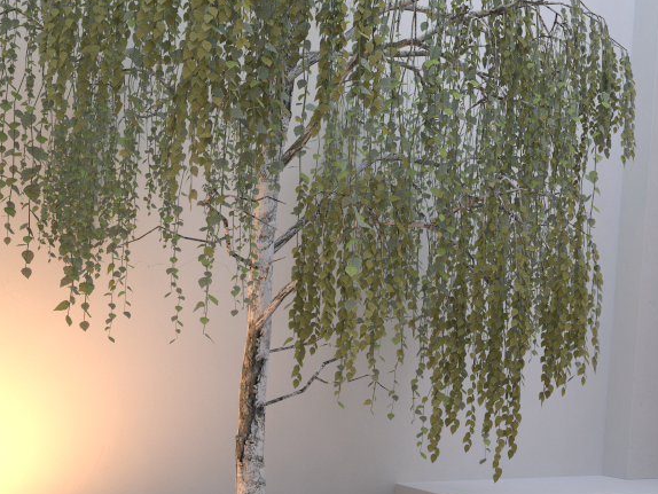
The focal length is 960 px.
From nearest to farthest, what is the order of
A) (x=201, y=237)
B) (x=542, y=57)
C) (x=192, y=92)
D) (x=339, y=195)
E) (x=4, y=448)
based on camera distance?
(x=192, y=92) → (x=339, y=195) → (x=542, y=57) → (x=4, y=448) → (x=201, y=237)

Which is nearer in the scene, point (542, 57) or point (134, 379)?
point (542, 57)

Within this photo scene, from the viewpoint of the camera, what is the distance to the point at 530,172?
2.80 meters

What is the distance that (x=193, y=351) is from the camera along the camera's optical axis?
12.3ft

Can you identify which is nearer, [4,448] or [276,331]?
[4,448]

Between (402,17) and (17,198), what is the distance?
1.66 metres

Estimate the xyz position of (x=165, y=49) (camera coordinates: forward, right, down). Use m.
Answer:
(2.39, -0.36, -0.43)

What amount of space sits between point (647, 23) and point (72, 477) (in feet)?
10.7

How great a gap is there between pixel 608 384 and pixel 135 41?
9.85 ft

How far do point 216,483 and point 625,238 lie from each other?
2.25m

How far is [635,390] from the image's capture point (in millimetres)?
4412

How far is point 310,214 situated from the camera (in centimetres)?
258

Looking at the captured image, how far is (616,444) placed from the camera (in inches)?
176

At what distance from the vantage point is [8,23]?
9.71 ft

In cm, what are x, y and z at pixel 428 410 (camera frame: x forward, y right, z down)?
(414, 42, 70)

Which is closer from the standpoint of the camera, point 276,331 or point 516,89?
point 516,89

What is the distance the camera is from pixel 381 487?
4.02 meters

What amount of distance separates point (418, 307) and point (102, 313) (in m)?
1.26

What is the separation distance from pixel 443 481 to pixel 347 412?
56 centimetres

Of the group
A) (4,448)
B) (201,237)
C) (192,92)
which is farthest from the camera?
(201,237)

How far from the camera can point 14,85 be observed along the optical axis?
3566 millimetres

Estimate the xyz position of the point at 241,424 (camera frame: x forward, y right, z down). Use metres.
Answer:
(3.22, -0.28, 0.58)

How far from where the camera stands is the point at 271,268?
3.28m
